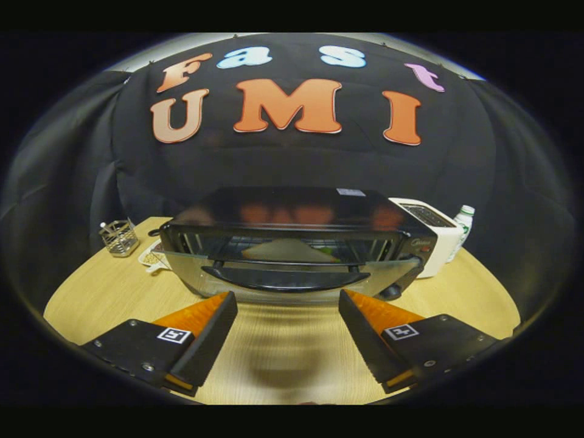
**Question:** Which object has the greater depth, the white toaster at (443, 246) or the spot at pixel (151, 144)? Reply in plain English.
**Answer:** Of the white toaster at (443, 246) and the spot at pixel (151, 144), the more remote from the camera is the spot at pixel (151, 144).

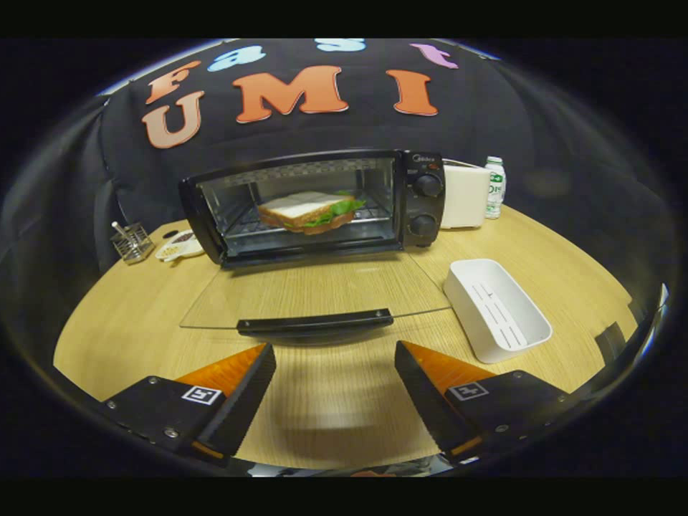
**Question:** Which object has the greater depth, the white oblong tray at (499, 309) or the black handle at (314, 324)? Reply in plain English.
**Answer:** Of the white oblong tray at (499, 309) and the black handle at (314, 324), the more remote from the camera is the white oblong tray.

